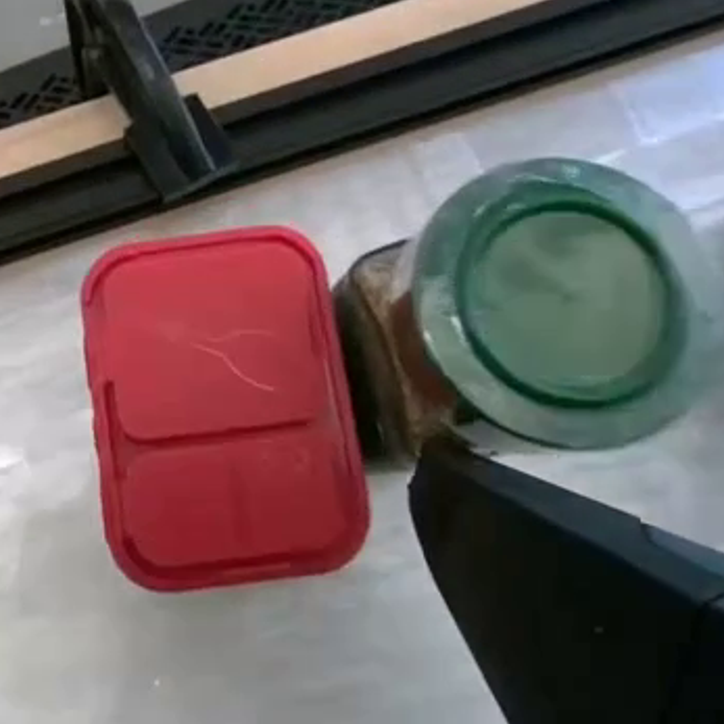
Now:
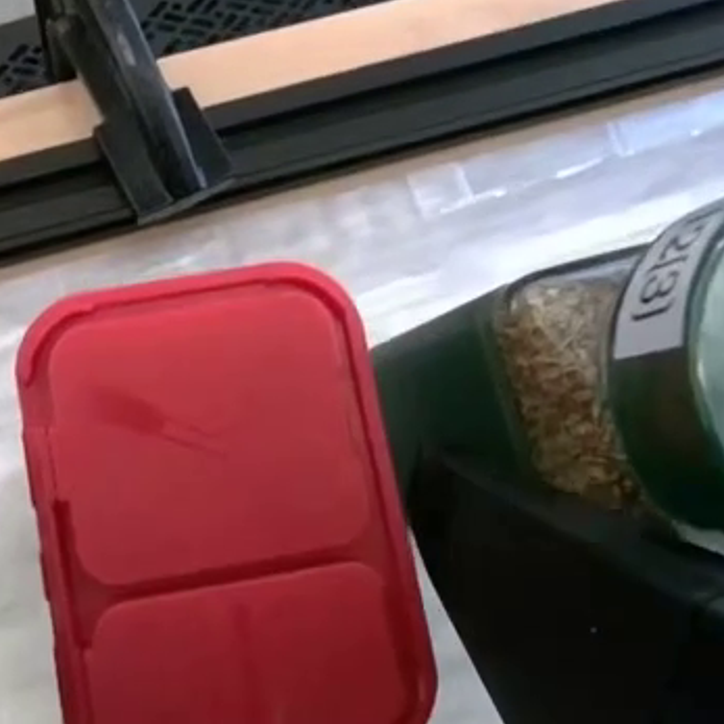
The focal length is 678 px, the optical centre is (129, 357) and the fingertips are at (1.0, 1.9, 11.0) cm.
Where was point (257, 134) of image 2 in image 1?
[258, 126]
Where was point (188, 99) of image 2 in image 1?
[197, 102]
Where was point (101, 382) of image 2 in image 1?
[140, 302]
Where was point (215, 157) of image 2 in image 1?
[222, 146]
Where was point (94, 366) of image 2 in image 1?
[137, 291]
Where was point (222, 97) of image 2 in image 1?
[225, 99]
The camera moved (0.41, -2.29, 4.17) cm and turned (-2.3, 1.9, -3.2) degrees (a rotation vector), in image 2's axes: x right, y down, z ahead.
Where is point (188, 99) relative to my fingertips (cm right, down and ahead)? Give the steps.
In image 1: (197, 102)
Lens distortion: small
Without the rotation = (197, 102) rotated by (2.3, -1.9, 3.2) degrees = (190, 75)
Disparity in y = 75 - 99 = -24 px
Pixels from centre = 75 - 357 = -282 px
Depth = (focal length * move down - pixels from centre * move ahead) / disparity = (678 * (-2.29) - (-282) * 4.17) / (-24) = (-1552.62 - (-1175.94)) / (-24) = -376.68 / (-24) = 15.7 cm
Right of the camera = (x - centre x) * depth / focal length = (188 - 129) * 15.7 / 678 = 1.4 cm
Down from the camera = (y - centre y) * depth / focal length = (99 - 357) * 15.7 / 678 = -6.0 cm
From the fingertips = (right, down, depth) - fingertips = (1.4, -6.0, 15.7) - (1.0, 1.9, 11.0) = (0.4, -7.9, 4.7) cm
Would the fingertips close on that exact spot? no
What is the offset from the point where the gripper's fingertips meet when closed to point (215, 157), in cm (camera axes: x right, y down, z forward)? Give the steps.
In image 1: (222, 146)
Lens distortion: small
Without the rotation = (222, 146) rotated by (2.3, -1.9, 3.2) degrees = (213, 122)
Disparity in y = 122 - 157 = -35 px
Pixels from centre = 122 - 357 = -235 px
Depth = (focal length * move down - pixels from centre * move ahead) / disparity = (678 * (-2.29) - (-235) * 4.17) / (-35) = (-1552.62 - (-979.95)) / (-35) = -572.67 / (-35) = 16.4 cm
Right of the camera = (x - centre x) * depth / focal length = (215 - 129) * 16.4 / 678 = 2.1 cm
Down from the camera = (y - centre y) * depth / focal length = (157 - 357) * 16.4 / 678 = -4.8 cm
From the fingertips = (right, down, depth) - fingertips = (2.1, -4.8, 16.4) - (1.0, 1.9, 11.0) = (1.1, -6.7, 5.4) cm
Would the fingertips close on that exact spot? no
